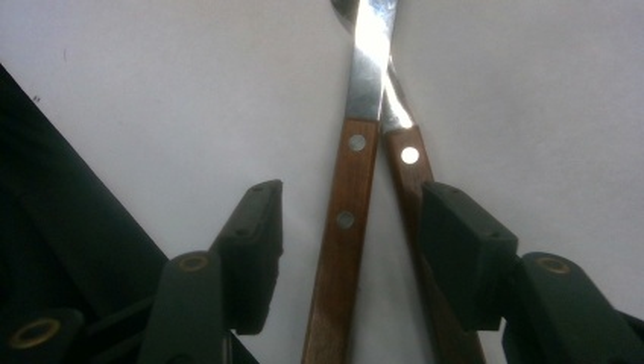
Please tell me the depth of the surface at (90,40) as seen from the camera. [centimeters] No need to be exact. It's 14 cm away.
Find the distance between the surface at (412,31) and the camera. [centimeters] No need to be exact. Its depth is about 13 cm.
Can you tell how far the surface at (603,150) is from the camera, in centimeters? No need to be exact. 12 cm, roughly.
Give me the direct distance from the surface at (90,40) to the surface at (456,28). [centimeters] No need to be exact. roughly 15 cm
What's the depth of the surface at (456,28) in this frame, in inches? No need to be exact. Depth: 5 in.
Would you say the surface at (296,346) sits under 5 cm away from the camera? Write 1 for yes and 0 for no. 0
